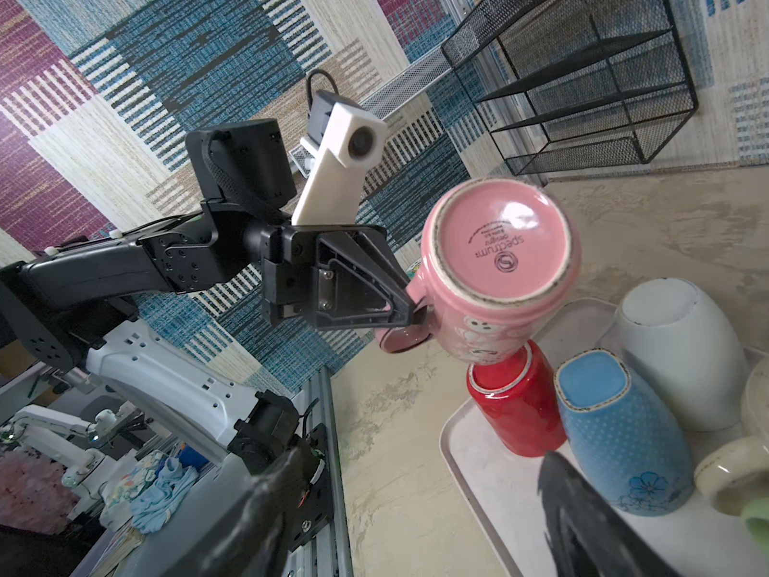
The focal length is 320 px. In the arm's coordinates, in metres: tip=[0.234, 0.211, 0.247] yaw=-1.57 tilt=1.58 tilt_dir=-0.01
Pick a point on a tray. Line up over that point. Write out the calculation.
Tray: pixel (700, 539)
Where the gripper would land: below the picture
Gap right in the picture: about 0.074 m
Gap up in the picture: about 0.067 m
Picture right, in the arm's axes = (cos(yaw), sin(yaw)) = (cos(-1.57), sin(-1.57)) = (0.001, -1.000)
Picture up, in the arm's axes = (-sin(yaw), cos(yaw)) = (1.000, 0.001)
Move = gap right * picture right + gap up * picture up = 0.074 * (0.001, -1.000) + 0.067 * (1.000, 0.001) = (0.067, -0.074) m
Goal = tip + move = (0.234, 0.211) + (0.067, -0.074) = (0.301, 0.137) m
Distance to move = sqrt(0.067^2 + (-0.074)^2) = 0.100 m
Lined up before the move (within 0.02 m)? 0.100 >= 0.02, so no
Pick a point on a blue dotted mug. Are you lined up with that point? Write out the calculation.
Blue dotted mug: pixel (630, 447)
Where the gripper would land: below the picture
Gap right in the picture: about 0.062 m
Gap up in the picture: about 0.092 m
Picture right, in the arm's axes = (cos(yaw), sin(yaw)) = (cos(-1.57), sin(-1.57)) = (0.001, -1.000)
Picture up, in the arm's axes = (-sin(yaw), cos(yaw)) = (1.000, 0.001)
Move = gap right * picture right + gap up * picture up = 0.062 * (0.001, -1.000) + 0.092 * (1.000, 0.001) = (0.092, -0.062) m
Goal = tip + move = (0.234, 0.211) + (0.092, -0.062) = (0.326, 0.149) m
Distance to move = sqrt(0.092^2 + (-0.062)^2) = 0.111 m
Lined up (within 0.02 m)? 0.111 >= 0.02, so no
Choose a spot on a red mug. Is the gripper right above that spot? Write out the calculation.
Red mug: pixel (511, 387)
Where the gripper would land: below the picture
Gap right in the picture: about 0.001 m
Gap up in the picture: about 0.170 m
Picture right, in the arm's axes = (cos(yaw), sin(yaw)) = (cos(-1.57), sin(-1.57)) = (0.001, -1.000)
Picture up, in the arm's axes = (-sin(yaw), cos(yaw)) = (1.000, 0.001)
Move = gap right * picture right + gap up * picture up = 0.001 * (0.001, -1.000) + 0.170 * (1.000, 0.001) = (0.170, -0.001) m
Goal = tip + move = (0.234, 0.211) + (0.170, -0.001) = (0.404, 0.210) m
Distance to move = sqrt(0.170^2 + (-0.001)^2) = 0.170 m
Lined up (within 0.02 m)? 0.170 >= 0.02, so no
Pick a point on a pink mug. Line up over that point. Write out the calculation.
Pink mug: pixel (492, 281)
Where the gripper would land: below the picture
Gap right in the picture: about 0.039 m
Gap up in the picture: about 0.096 m
Picture right, in the arm's axes = (cos(yaw), sin(yaw)) = (cos(-1.57), sin(-1.57)) = (0.001, -1.000)
Picture up, in the arm's axes = (-sin(yaw), cos(yaw)) = (1.000, 0.001)
Move = gap right * picture right + gap up * picture up = 0.039 * (0.001, -1.000) + 0.096 * (1.000, 0.001) = (0.096, -0.039) m
Goal = tip + move = (0.234, 0.211) + (0.096, -0.039) = (0.330, 0.172) m
Distance to move = sqrt(0.096^2 + (-0.039)^2) = 0.104 m
Lined up before the move (within 0.02 m)? 0.104 >= 0.02, so no
